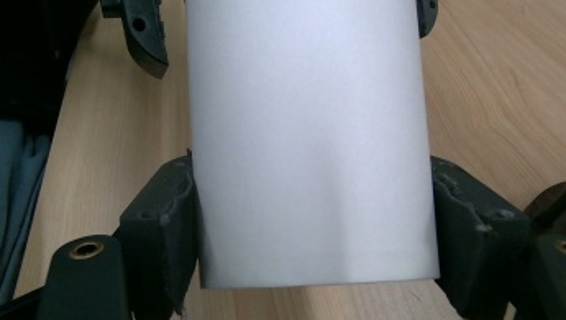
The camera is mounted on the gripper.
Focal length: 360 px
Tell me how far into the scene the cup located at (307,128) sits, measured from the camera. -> 7.3 cm
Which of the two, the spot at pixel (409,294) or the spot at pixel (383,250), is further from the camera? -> the spot at pixel (409,294)
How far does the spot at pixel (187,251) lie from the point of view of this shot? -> 7.7 cm
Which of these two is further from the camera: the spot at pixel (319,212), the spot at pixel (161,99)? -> the spot at pixel (161,99)
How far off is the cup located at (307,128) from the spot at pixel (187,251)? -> 3.7 cm
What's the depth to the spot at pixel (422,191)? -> 7.8 cm
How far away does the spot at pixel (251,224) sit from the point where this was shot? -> 7.3 cm
